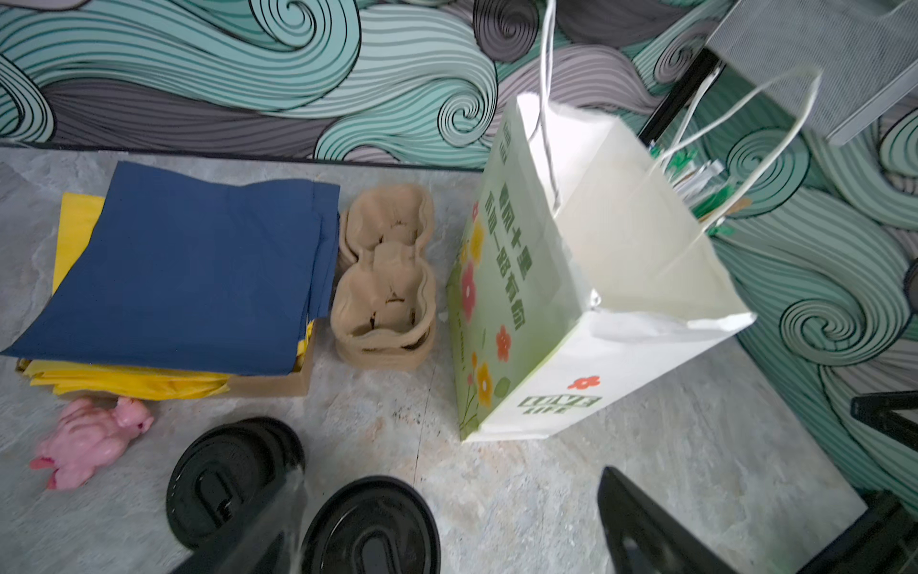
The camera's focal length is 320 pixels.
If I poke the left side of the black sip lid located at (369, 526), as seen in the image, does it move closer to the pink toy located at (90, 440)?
No.

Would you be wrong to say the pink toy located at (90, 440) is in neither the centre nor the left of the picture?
Yes.

